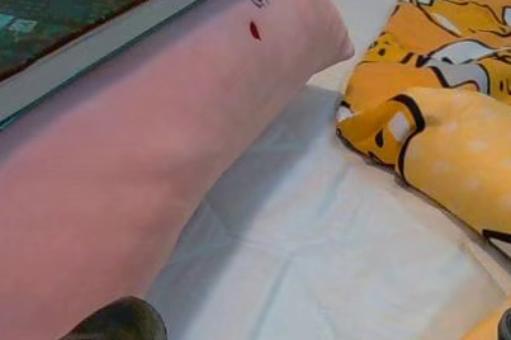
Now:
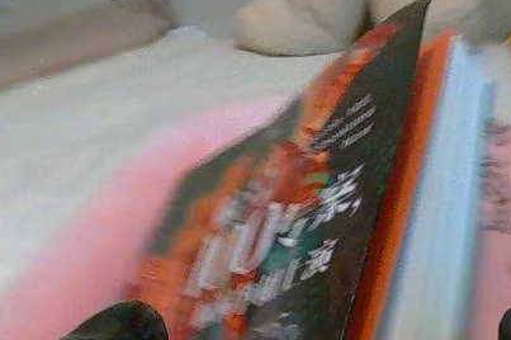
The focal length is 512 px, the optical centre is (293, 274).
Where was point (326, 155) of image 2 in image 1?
out of view
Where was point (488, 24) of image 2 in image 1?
out of view
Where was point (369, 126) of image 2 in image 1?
out of view
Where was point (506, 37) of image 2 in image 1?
out of view
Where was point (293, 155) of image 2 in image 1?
out of view
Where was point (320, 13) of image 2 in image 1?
out of view
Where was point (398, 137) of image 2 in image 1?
out of view
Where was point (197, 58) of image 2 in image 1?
out of view
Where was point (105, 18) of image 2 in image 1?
out of view
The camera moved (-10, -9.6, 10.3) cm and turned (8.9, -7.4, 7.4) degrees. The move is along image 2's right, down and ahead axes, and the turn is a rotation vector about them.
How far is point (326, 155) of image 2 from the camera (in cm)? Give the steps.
Same point in image 1: out of view, so can't triangulate
Depth ≈ 14.6 cm
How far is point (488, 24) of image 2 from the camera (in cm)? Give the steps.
Same point in image 1: out of view, so can't triangulate
Depth ≈ 84.2 cm
